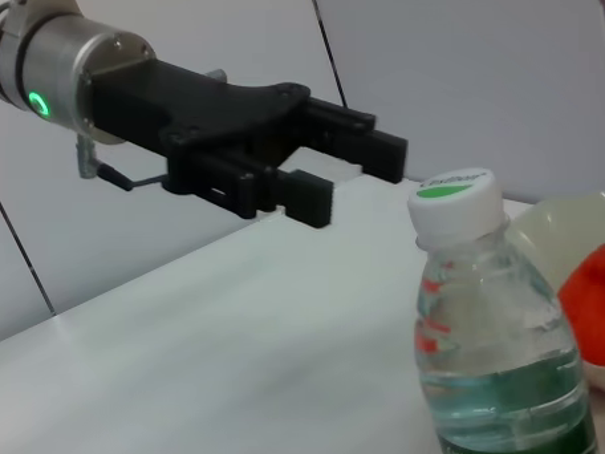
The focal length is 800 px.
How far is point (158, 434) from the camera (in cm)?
56.5
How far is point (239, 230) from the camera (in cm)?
93.8
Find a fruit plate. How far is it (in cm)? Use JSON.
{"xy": [559, 231], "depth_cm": 53.6}
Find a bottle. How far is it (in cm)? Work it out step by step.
Position in the image: (496, 351)
Endpoints: (430, 409), (581, 372)
Size in the image = √((581 − 430)² + (409 − 372)²) = 155 px
Real size ≈ 5.7 cm
Depth = focal length × real size ÷ size in the image = 800 × 5.7 ÷ 155 = 29.4 cm
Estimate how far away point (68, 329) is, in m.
0.822
